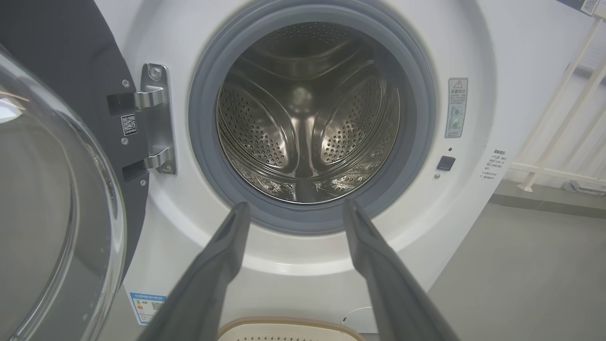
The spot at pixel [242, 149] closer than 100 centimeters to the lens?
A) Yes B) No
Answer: A
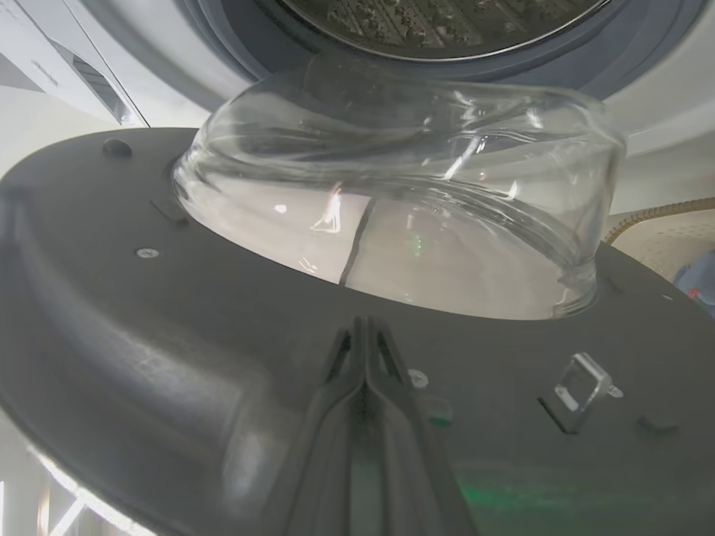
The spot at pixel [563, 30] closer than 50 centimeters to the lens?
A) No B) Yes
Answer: B
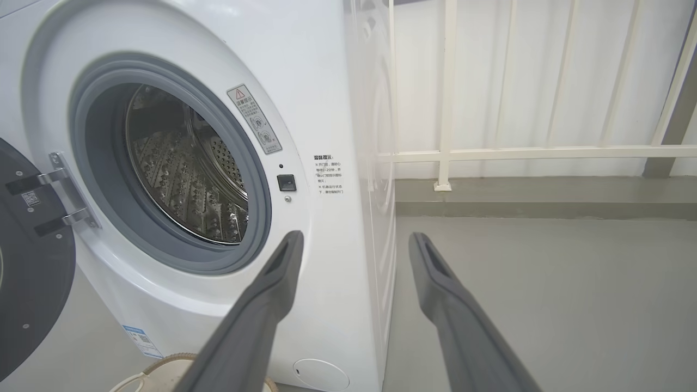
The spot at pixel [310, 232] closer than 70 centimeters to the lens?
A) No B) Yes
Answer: B
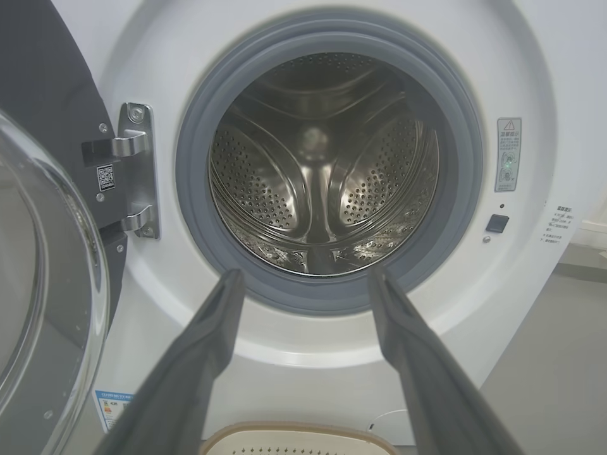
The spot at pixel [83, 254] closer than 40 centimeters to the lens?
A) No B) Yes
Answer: B
